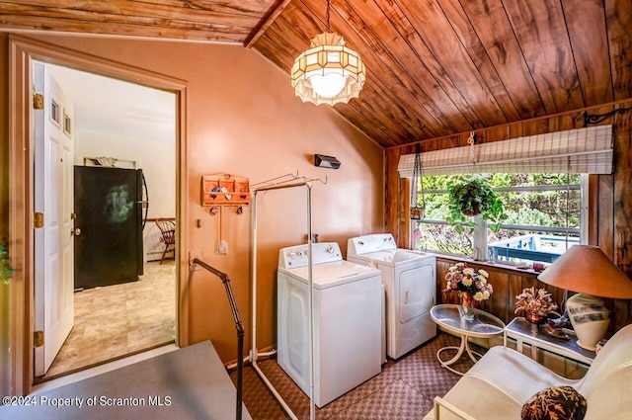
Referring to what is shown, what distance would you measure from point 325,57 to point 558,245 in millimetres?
2614

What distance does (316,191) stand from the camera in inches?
110

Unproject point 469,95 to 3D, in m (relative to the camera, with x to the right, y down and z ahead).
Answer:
(1.30, -0.97, 2.21)

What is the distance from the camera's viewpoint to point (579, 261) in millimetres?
1699

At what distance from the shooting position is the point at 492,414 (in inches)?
49.4

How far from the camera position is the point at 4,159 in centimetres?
149

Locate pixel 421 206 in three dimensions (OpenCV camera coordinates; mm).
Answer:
(1288, -48, 3188)

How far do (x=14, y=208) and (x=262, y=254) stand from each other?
1.59 meters

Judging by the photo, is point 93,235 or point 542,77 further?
point 93,235

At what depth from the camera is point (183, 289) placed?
6.68 ft

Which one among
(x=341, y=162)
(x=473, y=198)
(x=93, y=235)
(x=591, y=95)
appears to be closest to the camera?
(x=591, y=95)

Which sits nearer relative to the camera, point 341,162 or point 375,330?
point 375,330

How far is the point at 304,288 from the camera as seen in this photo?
79.8 inches

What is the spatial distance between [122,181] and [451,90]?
4701 millimetres

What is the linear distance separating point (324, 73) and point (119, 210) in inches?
166

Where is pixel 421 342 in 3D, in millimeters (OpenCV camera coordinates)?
(1063, 1337, 2631)

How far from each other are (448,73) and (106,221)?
4.83 m

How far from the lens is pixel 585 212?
2107 mm

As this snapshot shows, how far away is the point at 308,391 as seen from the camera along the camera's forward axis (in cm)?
197

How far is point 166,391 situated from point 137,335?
115 centimetres

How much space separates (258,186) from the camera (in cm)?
240

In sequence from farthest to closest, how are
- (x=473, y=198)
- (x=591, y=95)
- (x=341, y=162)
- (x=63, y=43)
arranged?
(x=341, y=162) > (x=473, y=198) > (x=591, y=95) > (x=63, y=43)

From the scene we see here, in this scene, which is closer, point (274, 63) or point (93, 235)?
point (274, 63)
